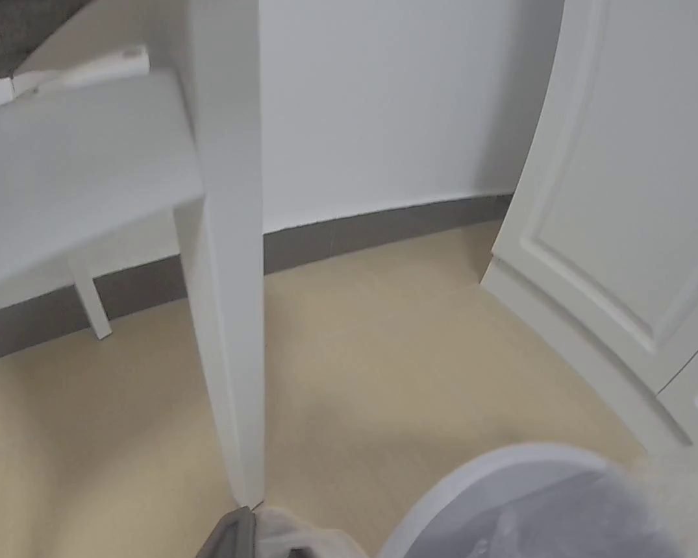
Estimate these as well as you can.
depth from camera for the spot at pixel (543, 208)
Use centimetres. about 58.4 cm
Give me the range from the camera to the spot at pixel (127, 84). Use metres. about 0.066 m
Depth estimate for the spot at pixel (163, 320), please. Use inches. about 19.8 in
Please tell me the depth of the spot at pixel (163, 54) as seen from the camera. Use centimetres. about 7.7 cm
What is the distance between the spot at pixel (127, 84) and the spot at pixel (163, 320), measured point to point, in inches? about 20.5 in
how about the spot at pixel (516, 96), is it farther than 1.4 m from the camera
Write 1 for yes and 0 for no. 0
